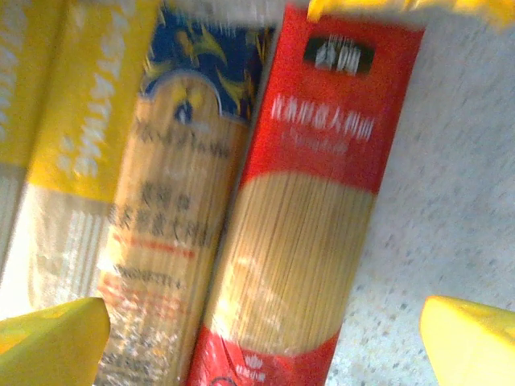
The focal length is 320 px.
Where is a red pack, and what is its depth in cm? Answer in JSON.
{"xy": [340, 74], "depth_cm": 18.5}
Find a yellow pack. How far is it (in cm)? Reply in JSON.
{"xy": [106, 36], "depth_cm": 21.7}
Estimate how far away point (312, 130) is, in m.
0.187
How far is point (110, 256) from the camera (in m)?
0.201
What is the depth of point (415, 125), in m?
0.202
